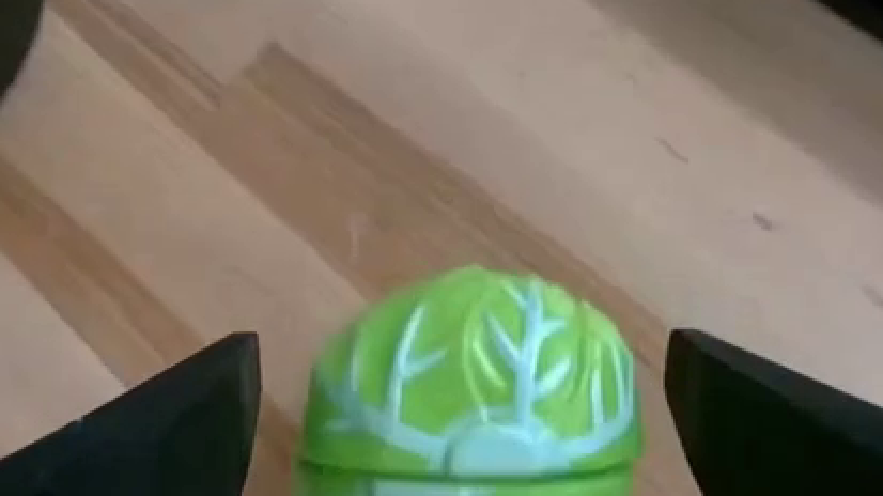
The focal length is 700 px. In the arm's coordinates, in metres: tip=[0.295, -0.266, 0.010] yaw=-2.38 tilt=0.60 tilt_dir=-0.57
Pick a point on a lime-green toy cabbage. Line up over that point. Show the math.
Lime-green toy cabbage: at (471, 437)
Spot straight below the gripper: (474, 358)
Offset right in the picture: about 0.001 m
Offset up in the picture: about -0.011 m
Picture right, in the arm's axes = (cos(yaw), sin(yaw)) = (cos(-2.38), sin(-2.38)) = (-0.724, -0.690)
Picture up, in the arm's axes = (-sin(yaw), cos(yaw)) = (0.690, -0.724)
Move = offset right * picture right + offset up * picture up = 0.001 * (-0.724, -0.690) + (-0.011) * (0.690, -0.724) = (-0.008, 0.007) m
New position = tip + move = (0.295, -0.266) + (-0.008, 0.007) = (0.287, -0.259) m
Length of the move = sqrt((-0.008)^2 + 0.007^2) = 0.011 m
Already lined up (within 0.02 m)? 0.011 < 0.02, so yes
